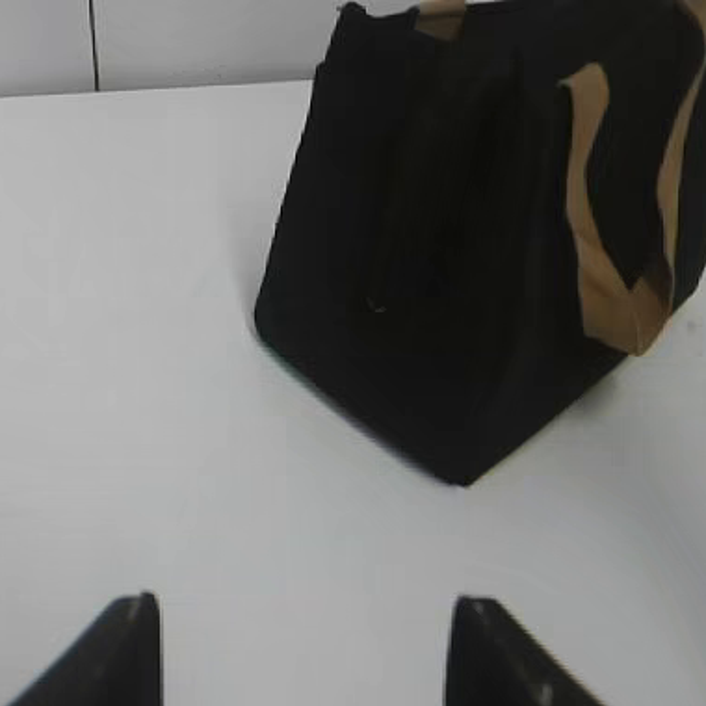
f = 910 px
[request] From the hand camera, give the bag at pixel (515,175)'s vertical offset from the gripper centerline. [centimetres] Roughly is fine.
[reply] 4 up
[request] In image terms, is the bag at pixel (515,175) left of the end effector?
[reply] No.
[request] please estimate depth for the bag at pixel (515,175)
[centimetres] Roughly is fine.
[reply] 32
